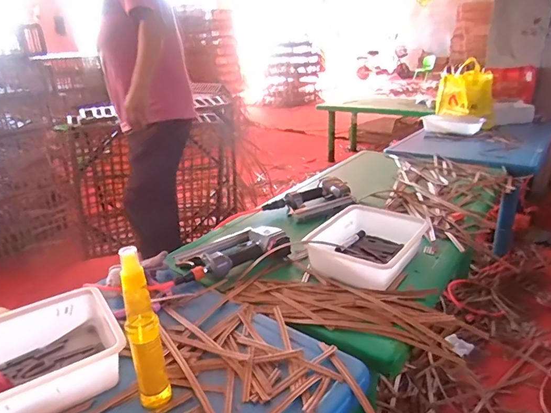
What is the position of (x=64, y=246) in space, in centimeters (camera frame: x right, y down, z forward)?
(-93.8, 18.0, 182.2)

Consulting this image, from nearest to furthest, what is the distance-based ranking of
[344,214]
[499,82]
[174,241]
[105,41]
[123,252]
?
[123,252] < [344,214] < [105,41] < [174,241] < [499,82]

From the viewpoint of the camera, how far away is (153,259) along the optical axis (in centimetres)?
84.6

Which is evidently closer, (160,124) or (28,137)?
(160,124)

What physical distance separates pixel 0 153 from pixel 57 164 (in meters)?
0.229

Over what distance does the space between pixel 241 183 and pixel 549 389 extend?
1381 mm

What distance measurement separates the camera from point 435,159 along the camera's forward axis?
1.687 m

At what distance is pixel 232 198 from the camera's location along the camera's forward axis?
79.22 inches

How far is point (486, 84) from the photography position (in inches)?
88.18

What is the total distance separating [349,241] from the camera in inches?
39.07

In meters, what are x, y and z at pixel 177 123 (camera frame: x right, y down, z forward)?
(-0.327, -0.276, 1.375)

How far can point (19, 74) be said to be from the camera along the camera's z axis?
184.4cm

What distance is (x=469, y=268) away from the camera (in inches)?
70.95

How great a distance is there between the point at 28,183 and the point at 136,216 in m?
0.781

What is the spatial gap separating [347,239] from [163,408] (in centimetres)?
57.6

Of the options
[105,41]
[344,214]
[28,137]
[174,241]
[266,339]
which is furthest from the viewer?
[28,137]

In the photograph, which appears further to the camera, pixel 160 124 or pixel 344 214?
pixel 160 124

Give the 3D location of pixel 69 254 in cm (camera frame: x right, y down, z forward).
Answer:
(-92.7, 21.4, 183.8)

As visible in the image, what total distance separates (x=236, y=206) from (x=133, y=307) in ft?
5.010

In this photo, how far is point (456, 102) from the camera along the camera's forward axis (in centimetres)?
229.3

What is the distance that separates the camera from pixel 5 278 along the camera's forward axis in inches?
65.81

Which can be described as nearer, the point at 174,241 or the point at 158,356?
the point at 158,356

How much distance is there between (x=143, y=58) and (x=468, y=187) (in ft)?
3.705
